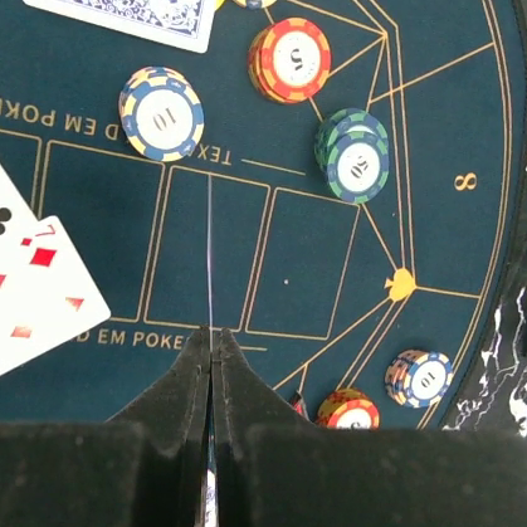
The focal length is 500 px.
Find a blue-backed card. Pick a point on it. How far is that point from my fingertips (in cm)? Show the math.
Where the fingertips would meet: pixel (212, 342), depth ≈ 14.9 cm
Blue-backed card: pixel (164, 6), depth ≈ 23.9 cm
Forward = object depth - fingertip depth = 23.9 - 14.9 = 9.0 cm
Right of the fingertips ≈ -2.4 cm
Down from the fingertips ≈ -15.1 cm
Distance = sqrt(forward^2 + right^2 + down^2) = sqrt(9.0^2 + (-2.4)^2 + (-15.1)^2) = 17.7 cm
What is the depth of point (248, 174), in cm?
27.8
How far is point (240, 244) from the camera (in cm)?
28.8
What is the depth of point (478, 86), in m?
0.31
